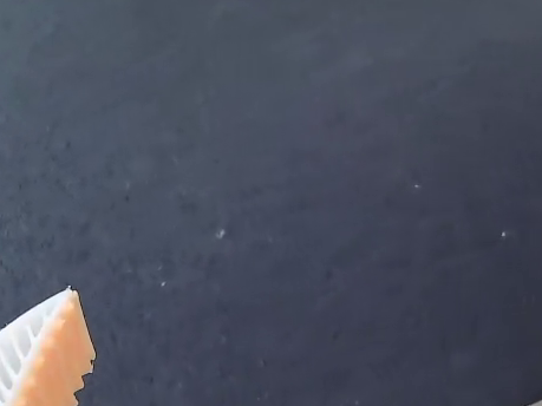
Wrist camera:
1. How far off is point (18, 378) from whoever took this picture, in cm?
10.0 centimetres.
2. is the camera less than 20 centimetres away from point (61, 44)
Answer yes or no.
No.
3. Find the depth of point (59, 194). (in cm)
32.7 centimetres.
4. 10 centimetres: is point (201, 329) farther than that from the camera? Answer yes or no.
Yes.
5. Could you estimate how far point (292, 217) is from the camera, in cm?
30.9 centimetres.
6. Tell me if point (497, 120) is nearer to the camera than 16 centimetres. Answer yes or no.
No.
